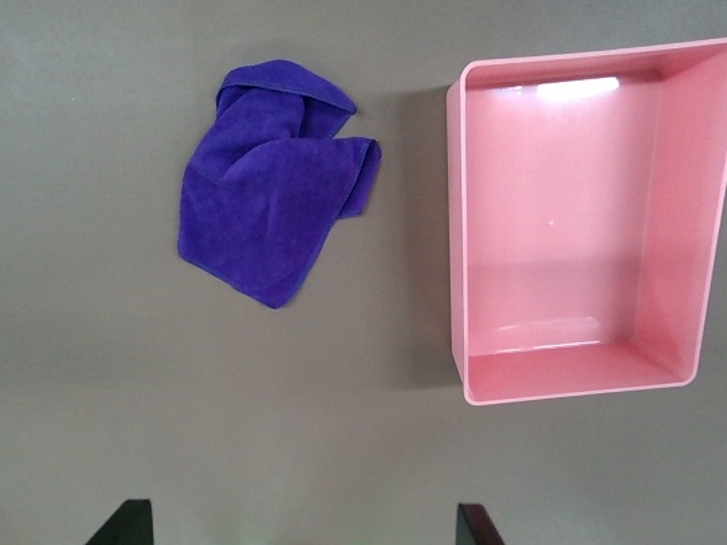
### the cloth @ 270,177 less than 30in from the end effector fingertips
Yes

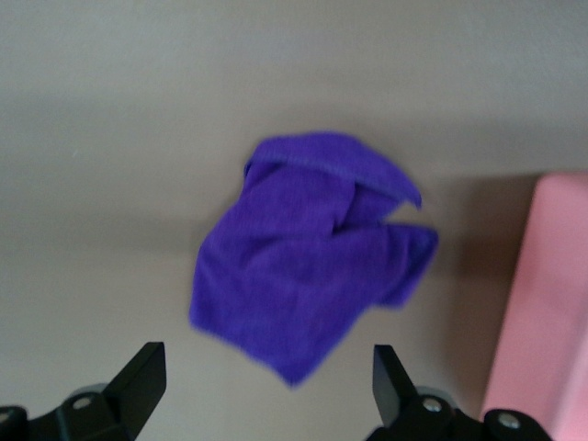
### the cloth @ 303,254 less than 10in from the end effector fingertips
Yes

